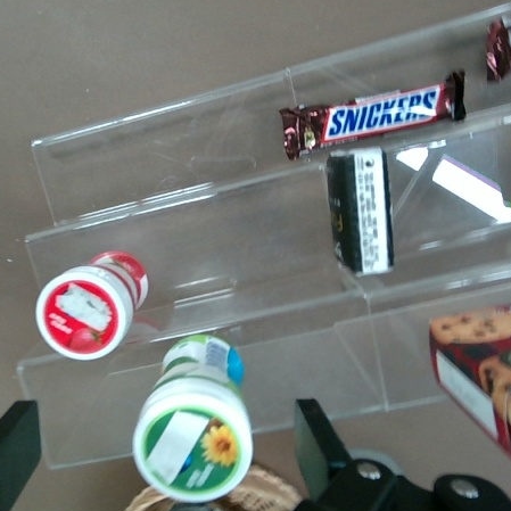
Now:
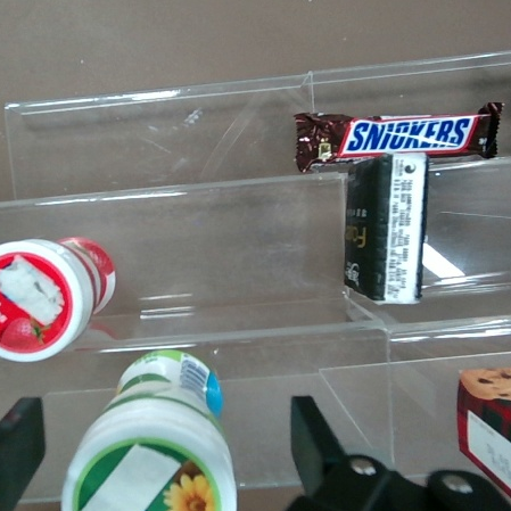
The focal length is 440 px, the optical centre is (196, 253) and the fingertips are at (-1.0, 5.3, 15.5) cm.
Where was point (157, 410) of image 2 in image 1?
[189, 385]
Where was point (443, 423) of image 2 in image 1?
[422, 361]
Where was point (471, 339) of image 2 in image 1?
[439, 293]
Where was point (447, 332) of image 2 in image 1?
[418, 290]
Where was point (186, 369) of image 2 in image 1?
[209, 349]
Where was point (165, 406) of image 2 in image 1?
[195, 382]
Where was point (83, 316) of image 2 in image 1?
[127, 320]
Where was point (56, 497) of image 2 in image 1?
[129, 453]
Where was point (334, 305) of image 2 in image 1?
[329, 275]
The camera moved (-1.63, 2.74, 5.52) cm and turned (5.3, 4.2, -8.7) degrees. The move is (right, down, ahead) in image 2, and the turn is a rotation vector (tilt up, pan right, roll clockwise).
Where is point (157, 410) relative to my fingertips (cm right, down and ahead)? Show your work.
In image 1: (189, 385)
Lens distortion: small
With the camera's turn undone = (189, 385) rotated by (-5.3, -4.2, 8.7) degrees = (132, 426)
Parallax in x = 132 - 157 = -25 px
Pixels from centre = 132 - 196 = -64 px
Depth = (focal length * move right - pixels from centre * move ahead) / parallax = (440 * (-1.63) - (-64) * 5.52) / (-25) = (-717.2 - (-353.28)) / (-25) = -363.92 / (-25) = 14.6 cm
Right of the camera = (x - centre x) * depth / focal length = (157 - 196) * 14.6 / 440 = -1.3 cm
Down from the camera = (y - centre y) * depth / focal length = (410 - 253) * 14.6 / 440 = 5.2 cm
Offset = (right, down, depth) - fingertips = (-1.3, 5.2, 14.6) - (-1.0, 5.3, 15.5) = (-0.3, -0.1, -0.9) cm
Would closing now pinch that exact spot? yes
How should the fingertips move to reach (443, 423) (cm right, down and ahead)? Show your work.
In image 1: (422, 361)
Lens distortion: small
With the camera's turn undone = (422, 361) rotated by (-5.3, -4.2, 8.7) degrees = (367, 432)
Parallax in x = 367 - 443 = -76 px
Pixels from centre = 367 - 196 = 171 px
Depth = (focal length * move right - pixels from centre * move ahead) / parallax = (440 * (-1.63) - 171 * 5.52) / (-76) = (-717.2 - 943.92) / (-76) = -1661.12 / (-76) = 21.9 cm
Right of the camera ~ 12.5 cm
Down from the camera ~ 8.6 cm
Offset = (right, down, depth) - fingertips = (12.5, 8.6, 21.9) - (-1.0, 5.3, 15.5) = (13.5, 3.3, 6.4) cm
Would closing now pinch that exact spot? no
